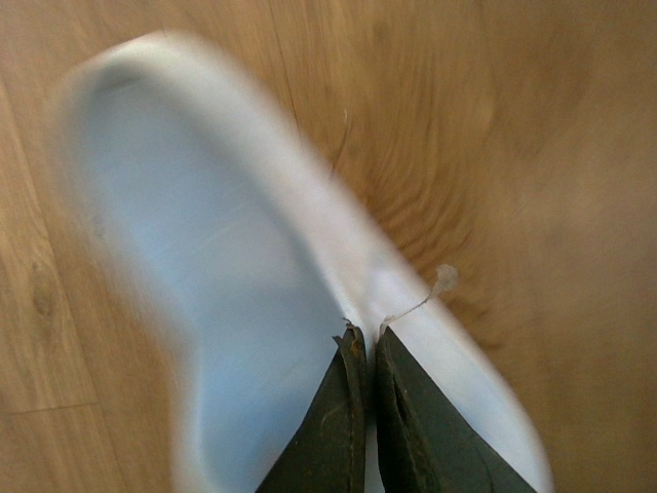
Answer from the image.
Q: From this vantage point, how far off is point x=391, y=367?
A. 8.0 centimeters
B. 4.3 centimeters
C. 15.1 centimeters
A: A
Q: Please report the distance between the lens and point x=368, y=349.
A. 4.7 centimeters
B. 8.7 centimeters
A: B
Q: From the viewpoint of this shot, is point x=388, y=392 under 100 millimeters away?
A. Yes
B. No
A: A
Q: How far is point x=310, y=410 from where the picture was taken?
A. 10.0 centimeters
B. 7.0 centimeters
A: B
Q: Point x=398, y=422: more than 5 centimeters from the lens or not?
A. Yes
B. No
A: A
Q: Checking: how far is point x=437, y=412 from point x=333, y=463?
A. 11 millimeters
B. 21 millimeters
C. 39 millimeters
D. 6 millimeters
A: B
